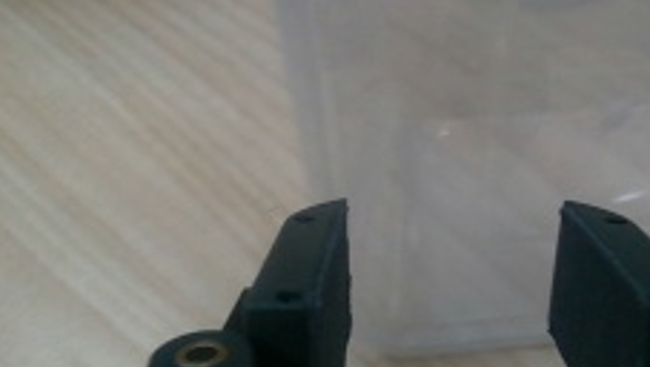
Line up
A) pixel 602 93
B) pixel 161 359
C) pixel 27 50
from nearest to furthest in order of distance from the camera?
pixel 161 359
pixel 602 93
pixel 27 50

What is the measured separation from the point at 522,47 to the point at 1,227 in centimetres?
15.0

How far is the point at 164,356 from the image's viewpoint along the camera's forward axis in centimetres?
7.1

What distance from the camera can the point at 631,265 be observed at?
0.077m

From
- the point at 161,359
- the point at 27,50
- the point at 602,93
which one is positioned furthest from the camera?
the point at 27,50

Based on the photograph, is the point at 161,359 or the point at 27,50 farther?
the point at 27,50

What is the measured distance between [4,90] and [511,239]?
15.0 cm

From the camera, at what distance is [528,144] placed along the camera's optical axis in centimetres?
16.4

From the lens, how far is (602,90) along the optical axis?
0.170m

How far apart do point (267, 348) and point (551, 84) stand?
0.131 metres

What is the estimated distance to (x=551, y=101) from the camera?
0.558ft

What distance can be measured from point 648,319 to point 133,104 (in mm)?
153

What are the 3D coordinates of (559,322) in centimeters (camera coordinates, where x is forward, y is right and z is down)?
(9.6, 3.8, 2.2)

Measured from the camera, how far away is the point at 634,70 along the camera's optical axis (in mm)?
173

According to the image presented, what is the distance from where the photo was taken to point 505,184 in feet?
0.519

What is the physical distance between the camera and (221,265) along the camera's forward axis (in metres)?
0.155

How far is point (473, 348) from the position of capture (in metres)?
0.137

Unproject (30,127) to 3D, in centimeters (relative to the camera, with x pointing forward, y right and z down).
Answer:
(18.4, -8.1, -1.5)

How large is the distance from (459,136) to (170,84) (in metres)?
0.084

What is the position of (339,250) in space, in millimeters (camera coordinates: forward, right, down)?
(93, 2, 10)

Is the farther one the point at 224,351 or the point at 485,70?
the point at 485,70

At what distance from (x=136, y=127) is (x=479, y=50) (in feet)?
0.329
